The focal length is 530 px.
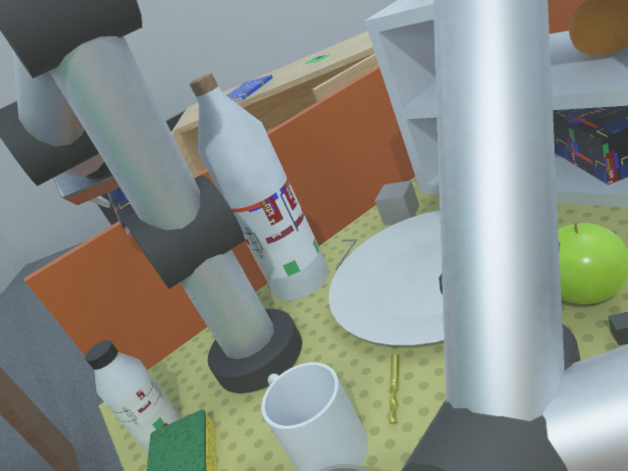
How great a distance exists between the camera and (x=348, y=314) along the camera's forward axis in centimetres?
63.7

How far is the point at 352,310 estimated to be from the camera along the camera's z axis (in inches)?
25.30

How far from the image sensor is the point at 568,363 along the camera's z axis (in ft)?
0.792

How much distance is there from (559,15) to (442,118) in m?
1.485

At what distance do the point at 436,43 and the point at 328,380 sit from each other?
0.326m

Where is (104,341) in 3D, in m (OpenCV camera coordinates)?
(-0.222, 0.113, 0.560)

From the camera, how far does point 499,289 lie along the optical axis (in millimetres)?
228

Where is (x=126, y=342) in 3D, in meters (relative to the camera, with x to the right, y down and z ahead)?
(-0.365, 0.209, 1.028)

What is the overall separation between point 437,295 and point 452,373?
15.11 inches

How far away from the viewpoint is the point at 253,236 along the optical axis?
0.688 meters

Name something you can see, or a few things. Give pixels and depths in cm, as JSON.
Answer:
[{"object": "bottle", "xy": [257, 193], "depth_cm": 65.5}, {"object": "mug", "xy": [323, 431], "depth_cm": 43.8}, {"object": "cube", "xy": [396, 202], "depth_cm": 77.6}]

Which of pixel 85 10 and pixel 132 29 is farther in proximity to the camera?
pixel 132 29

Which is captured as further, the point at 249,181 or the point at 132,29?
the point at 249,181

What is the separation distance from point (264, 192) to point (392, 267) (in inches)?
7.71

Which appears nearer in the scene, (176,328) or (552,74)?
(552,74)

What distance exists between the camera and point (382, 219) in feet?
2.638

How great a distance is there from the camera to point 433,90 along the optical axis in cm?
78.1

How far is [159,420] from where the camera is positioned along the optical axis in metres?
0.578
